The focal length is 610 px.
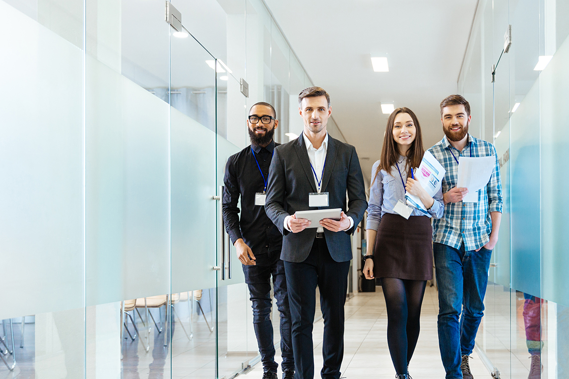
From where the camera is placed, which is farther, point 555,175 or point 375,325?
point 375,325

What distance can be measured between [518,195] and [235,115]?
235 cm

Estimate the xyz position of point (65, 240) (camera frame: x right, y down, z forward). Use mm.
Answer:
(-753, 174, 2085)

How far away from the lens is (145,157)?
2.82m

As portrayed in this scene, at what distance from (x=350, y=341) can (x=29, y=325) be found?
176 inches

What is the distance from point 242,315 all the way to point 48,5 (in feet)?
9.77

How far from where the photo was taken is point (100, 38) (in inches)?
94.4

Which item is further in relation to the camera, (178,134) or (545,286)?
(178,134)

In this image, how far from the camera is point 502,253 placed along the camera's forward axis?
3484 millimetres

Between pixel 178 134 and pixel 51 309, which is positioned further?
pixel 178 134

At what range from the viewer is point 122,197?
100 inches

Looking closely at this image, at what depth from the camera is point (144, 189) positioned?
2795mm

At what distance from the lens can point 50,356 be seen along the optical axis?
196cm

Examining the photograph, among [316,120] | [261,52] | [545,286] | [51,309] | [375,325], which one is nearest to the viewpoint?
[51,309]

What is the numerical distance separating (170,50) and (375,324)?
212 inches

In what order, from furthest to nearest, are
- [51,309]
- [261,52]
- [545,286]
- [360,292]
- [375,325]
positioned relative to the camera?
[360,292], [375,325], [261,52], [545,286], [51,309]

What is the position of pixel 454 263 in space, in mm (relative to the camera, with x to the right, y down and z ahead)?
(904, 396, 3270)

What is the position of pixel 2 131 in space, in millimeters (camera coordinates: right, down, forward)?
(-812, -167, 1749)

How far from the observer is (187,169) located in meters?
3.43

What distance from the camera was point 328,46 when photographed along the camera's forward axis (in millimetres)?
7678

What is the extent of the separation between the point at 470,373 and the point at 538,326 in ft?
4.46

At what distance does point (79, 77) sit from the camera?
2226 millimetres

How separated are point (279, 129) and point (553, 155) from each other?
4760mm
